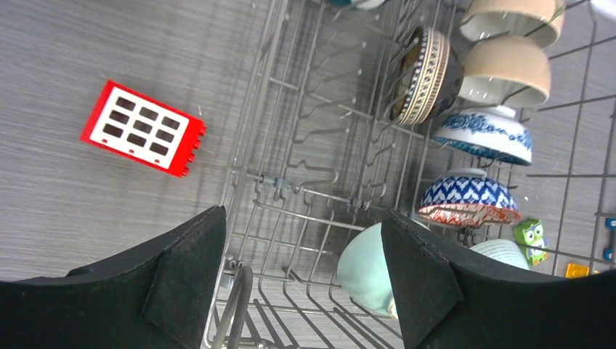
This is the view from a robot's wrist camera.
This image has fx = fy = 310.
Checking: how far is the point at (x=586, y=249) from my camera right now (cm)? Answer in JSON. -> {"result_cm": 59.7}
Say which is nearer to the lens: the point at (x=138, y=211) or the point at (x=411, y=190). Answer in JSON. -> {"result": "point at (x=138, y=211)"}
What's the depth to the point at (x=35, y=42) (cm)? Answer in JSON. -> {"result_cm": 30.2}
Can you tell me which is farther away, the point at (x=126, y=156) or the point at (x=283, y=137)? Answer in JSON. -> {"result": "point at (x=283, y=137)"}
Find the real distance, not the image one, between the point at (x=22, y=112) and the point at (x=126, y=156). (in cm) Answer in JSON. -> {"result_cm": 10.8}
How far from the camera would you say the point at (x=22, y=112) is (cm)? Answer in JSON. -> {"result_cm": 29.9}
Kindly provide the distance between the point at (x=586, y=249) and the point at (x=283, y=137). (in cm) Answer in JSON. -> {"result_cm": 63.2}
